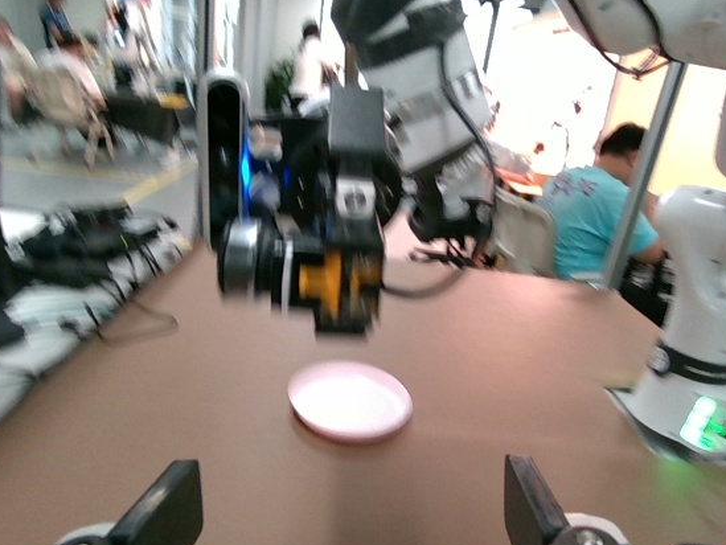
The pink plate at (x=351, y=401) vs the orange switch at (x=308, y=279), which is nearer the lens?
The orange switch
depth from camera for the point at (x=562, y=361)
About 40.9 inches
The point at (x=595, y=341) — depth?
About 45.3 inches
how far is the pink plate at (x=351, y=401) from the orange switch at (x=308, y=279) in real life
About 19.2 inches
